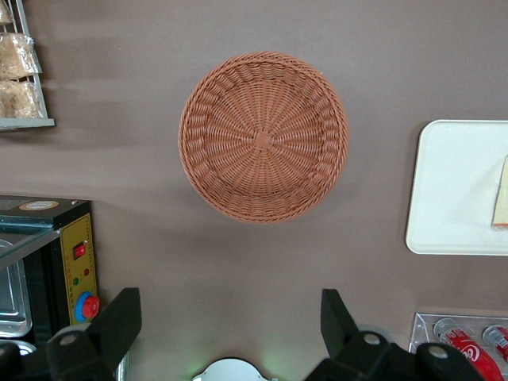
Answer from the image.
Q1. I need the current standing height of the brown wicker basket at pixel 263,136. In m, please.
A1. 0.059

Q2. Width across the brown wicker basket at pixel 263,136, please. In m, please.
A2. 0.290

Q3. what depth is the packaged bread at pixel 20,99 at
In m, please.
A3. 0.533

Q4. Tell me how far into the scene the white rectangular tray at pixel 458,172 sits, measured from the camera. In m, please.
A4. 0.586

